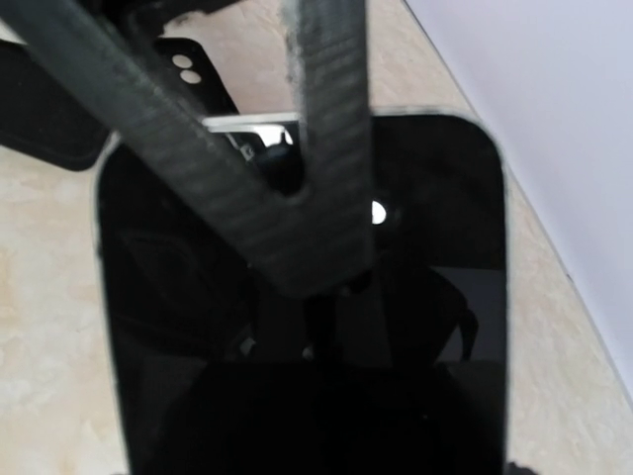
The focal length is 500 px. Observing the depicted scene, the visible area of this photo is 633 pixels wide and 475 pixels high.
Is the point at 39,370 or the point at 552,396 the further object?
the point at 552,396

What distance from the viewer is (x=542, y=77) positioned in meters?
0.512

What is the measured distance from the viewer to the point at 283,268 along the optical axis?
0.074 metres

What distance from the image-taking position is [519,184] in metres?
0.536

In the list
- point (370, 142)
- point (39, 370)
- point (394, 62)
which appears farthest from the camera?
point (394, 62)

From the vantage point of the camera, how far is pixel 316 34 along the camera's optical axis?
0.066m

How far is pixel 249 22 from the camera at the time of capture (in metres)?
0.440

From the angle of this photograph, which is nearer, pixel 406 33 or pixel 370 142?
pixel 370 142

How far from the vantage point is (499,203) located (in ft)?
0.255

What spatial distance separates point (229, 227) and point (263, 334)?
1.9cm

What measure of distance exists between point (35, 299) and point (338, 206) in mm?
219

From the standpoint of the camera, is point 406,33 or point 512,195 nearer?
point 512,195

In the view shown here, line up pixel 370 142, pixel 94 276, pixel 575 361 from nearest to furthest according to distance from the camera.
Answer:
pixel 370 142 → pixel 94 276 → pixel 575 361

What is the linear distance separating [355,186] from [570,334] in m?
0.428

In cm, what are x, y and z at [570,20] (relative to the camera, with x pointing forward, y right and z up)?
(47.5, 27.4, 23.0)

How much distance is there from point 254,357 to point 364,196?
0.031 meters

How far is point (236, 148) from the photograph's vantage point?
0.237 ft

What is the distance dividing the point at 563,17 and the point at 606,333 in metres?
0.337

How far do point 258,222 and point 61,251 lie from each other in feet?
0.731

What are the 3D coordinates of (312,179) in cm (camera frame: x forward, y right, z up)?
(7.2, 0.0, 0.8)

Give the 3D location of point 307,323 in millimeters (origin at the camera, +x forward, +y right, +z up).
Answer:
(79, -1, -14)

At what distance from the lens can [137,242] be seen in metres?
0.079

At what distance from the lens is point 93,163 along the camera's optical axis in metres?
0.288
